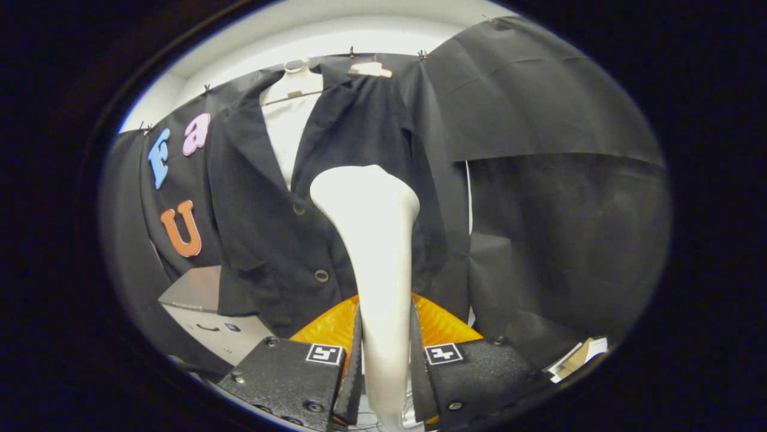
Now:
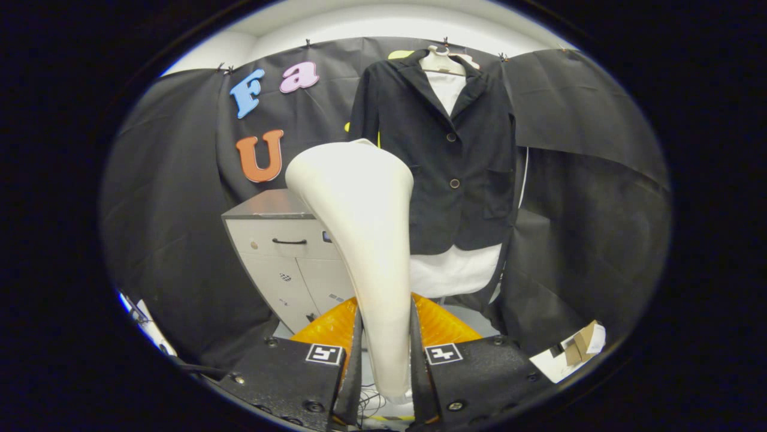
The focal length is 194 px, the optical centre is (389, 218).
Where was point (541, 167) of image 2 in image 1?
[488, 180]
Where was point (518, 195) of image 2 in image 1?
[462, 220]
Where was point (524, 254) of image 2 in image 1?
[487, 282]
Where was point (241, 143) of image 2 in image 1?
[163, 216]
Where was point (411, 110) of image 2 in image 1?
[236, 176]
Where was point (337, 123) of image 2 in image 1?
hidden
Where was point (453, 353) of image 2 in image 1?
on the gripper
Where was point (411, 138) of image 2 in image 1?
[242, 220]
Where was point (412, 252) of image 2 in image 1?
hidden
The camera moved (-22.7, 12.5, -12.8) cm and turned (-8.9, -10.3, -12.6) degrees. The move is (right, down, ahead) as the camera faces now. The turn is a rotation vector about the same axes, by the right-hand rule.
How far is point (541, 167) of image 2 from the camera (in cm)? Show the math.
In image 1: (488, 180)
Lens distortion: too large to triangulate
Depth by eye: about 73.0 cm
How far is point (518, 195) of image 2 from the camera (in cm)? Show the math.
In image 1: (462, 220)
Lens distortion: too large to triangulate
Depth by eye: about 90.5 cm
